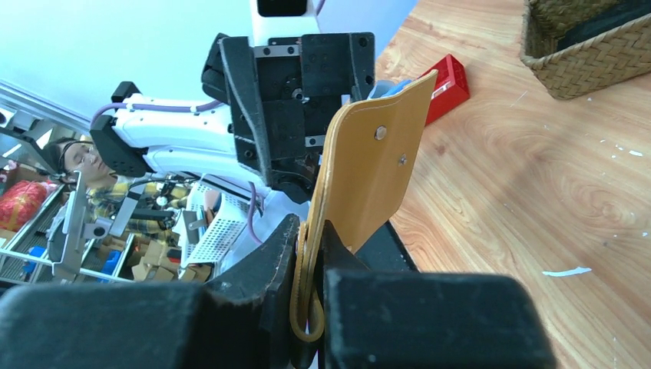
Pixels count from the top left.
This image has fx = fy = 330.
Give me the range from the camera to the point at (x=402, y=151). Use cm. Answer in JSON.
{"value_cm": 16}
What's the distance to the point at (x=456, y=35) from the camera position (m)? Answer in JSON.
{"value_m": 0.50}
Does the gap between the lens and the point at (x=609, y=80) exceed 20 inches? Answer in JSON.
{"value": false}
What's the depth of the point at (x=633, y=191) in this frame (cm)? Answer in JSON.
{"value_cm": 25}
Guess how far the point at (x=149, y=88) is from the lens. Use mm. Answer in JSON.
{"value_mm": 703}
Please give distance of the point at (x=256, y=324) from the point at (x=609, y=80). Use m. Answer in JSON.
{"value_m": 0.36}
